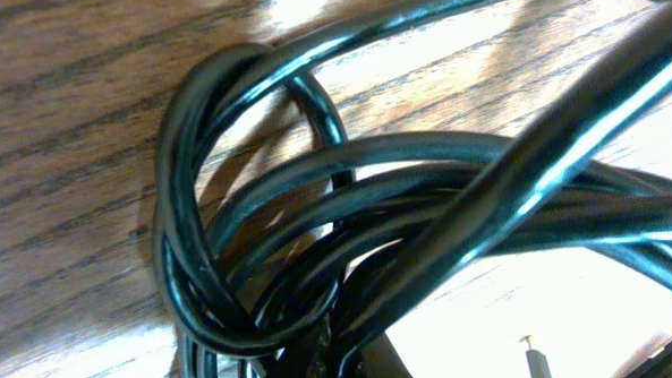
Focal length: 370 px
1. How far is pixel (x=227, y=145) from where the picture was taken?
6.3 centimetres
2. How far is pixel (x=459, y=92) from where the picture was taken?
8.0 centimetres
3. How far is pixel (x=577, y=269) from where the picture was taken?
16.5 centimetres
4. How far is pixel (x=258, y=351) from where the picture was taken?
7.0 centimetres
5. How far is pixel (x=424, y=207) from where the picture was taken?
6.8 centimetres
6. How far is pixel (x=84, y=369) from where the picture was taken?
7.3 centimetres
